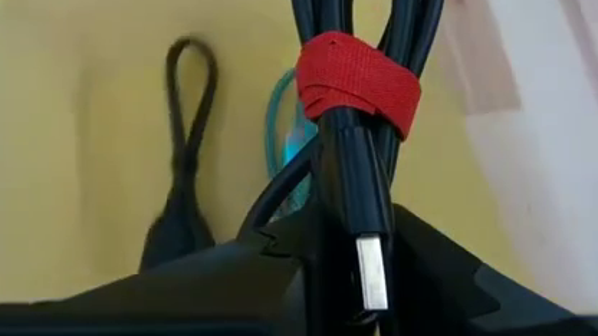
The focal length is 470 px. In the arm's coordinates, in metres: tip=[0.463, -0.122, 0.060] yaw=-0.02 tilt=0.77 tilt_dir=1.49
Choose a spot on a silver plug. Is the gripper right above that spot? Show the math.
Silver plug: pixel (370, 274)
Going straight down, the gripper lands at: (352, 227)
Gap right in the picture ≈ -0.001 m
Gap up in the picture ≈ -0.015 m
Picture right, in the arm's axes = (cos(yaw), sin(yaw)) = (cos(-0.02), sin(-0.02)) = (1.000, -0.020)
Picture up, in the arm's axes = (-sin(yaw), cos(yaw)) = (0.020, 1.000)
Move = gap right · picture right + gap up · picture up = -0.001 · (1.000, -0.020) + (-0.015) · (0.020, 1.000) = (-0.001, -0.015) m
New position = tip + move = (0.463, -0.122) + (-0.001, -0.015) = (0.462, -0.137) m
Length of the move = √((-0.001)² + (-0.015)²) = 0.015 m
Lined up (within 0.02 m)? 0.015 < 0.02, so yes
